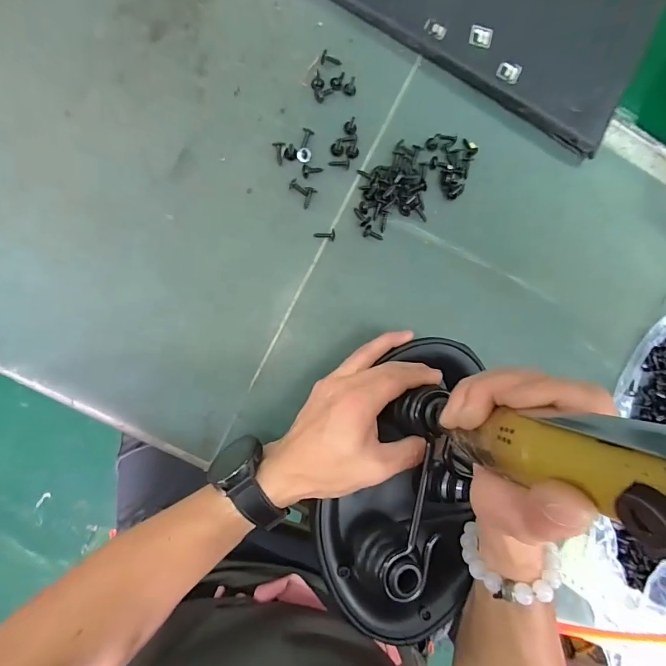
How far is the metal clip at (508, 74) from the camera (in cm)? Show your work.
Edges: (498, 67), (519, 77)
Real span: about 2.5 cm
Apparent span = sqrt((519 - 498)^2 + (77 - 67)^2) = 23 px
Focal length: about 400 px
Distance = focal length * real span / apparent span = 400 * 2.5 / 23 = 43.5 cm
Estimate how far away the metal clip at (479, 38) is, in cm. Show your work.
Edges: (469, 34), (492, 39)
Real span: about 2.4 cm
Apparent span = sqrt((492 - 469)^2 + (39 - 34)^2) = 24 px
Distance = focal length * real span / apparent span = 400 * 2.4 / 24 = 40.0 cm
